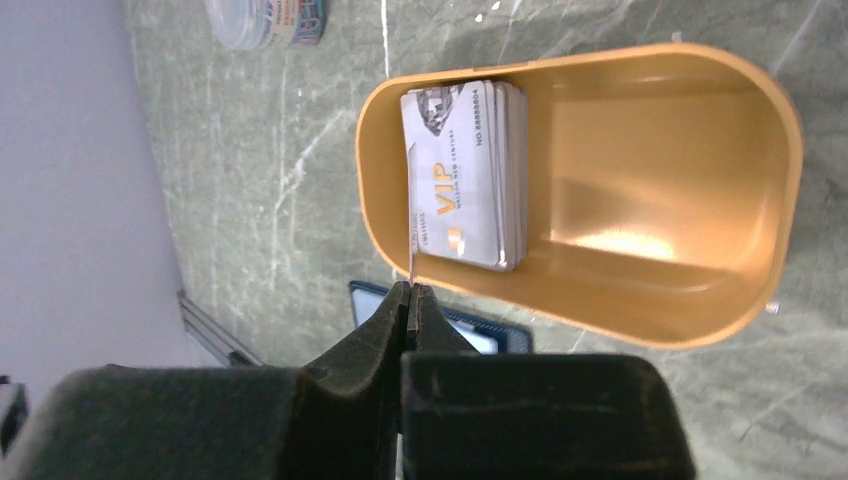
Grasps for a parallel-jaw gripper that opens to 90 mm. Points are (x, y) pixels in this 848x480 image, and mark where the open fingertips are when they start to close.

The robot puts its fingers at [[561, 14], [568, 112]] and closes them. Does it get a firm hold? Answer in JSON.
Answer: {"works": true}

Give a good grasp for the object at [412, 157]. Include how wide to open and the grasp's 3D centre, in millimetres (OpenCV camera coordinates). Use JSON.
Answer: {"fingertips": [[552, 328], [558, 233]], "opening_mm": 51, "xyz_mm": [61, 22, 212]}

